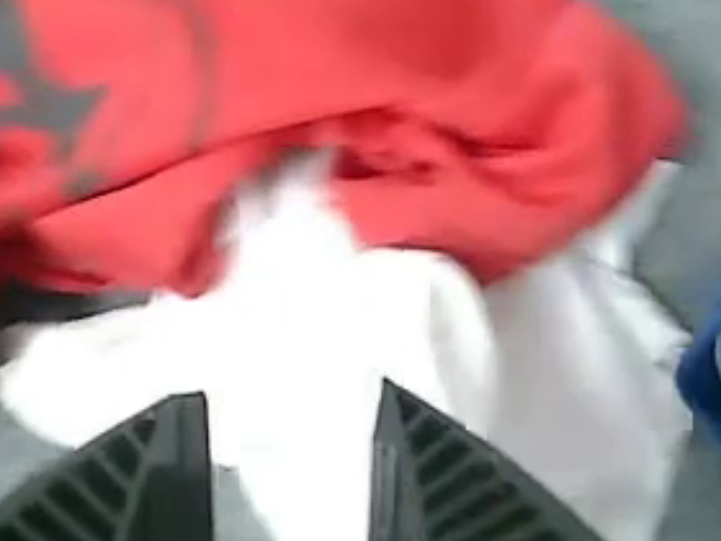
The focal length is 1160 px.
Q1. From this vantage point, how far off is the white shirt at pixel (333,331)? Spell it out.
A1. twenty-three centimetres

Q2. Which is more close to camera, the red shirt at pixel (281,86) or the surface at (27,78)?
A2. the red shirt at pixel (281,86)

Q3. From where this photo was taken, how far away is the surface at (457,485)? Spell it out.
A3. eleven centimetres

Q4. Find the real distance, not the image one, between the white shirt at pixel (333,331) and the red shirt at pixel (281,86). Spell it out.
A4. five centimetres

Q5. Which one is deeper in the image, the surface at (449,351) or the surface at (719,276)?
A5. the surface at (719,276)

